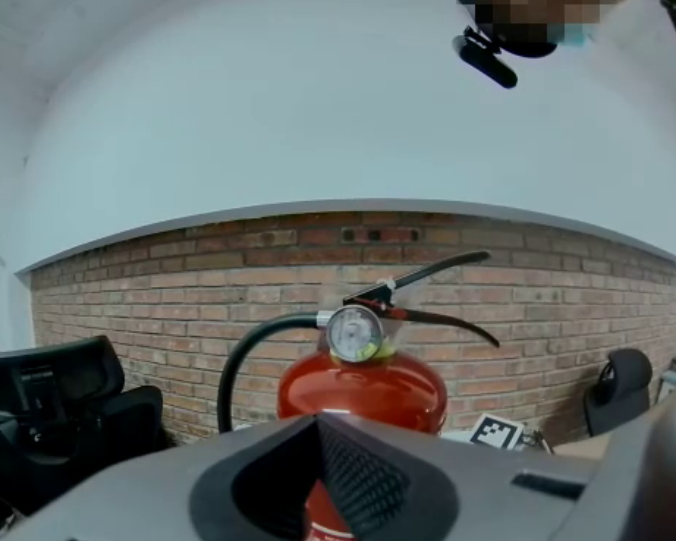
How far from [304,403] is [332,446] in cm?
4.4

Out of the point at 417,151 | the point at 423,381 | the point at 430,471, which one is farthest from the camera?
the point at 417,151

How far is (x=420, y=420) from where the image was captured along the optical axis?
116mm

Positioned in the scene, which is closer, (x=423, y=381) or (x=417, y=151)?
(x=423, y=381)

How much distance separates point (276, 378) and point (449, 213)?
2.463 ft

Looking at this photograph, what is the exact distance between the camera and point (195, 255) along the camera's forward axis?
0.68 metres

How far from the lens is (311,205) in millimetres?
561

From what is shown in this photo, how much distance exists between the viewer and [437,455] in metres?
0.06

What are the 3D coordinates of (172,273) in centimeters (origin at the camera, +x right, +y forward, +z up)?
(-59.8, 68.1, 0.7)

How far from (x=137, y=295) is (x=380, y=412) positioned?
100.5cm

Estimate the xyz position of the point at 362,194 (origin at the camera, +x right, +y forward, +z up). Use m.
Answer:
(0.060, 0.525, 0.182)

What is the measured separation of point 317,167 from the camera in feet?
1.75

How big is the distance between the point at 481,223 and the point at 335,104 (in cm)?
54.9

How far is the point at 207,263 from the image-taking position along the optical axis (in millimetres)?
677

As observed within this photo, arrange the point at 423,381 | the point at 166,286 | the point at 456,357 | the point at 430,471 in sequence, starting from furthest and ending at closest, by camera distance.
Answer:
1. the point at 166,286
2. the point at 456,357
3. the point at 423,381
4. the point at 430,471

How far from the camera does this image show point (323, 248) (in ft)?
2.18

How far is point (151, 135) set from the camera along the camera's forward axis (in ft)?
1.87

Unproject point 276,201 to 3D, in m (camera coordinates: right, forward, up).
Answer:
(-0.148, 0.531, 0.173)

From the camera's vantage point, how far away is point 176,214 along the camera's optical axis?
542 millimetres

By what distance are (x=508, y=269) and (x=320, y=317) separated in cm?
73.6

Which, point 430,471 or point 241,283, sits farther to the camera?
point 241,283

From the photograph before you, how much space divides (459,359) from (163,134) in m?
1.21

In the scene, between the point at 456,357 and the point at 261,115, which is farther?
the point at 456,357
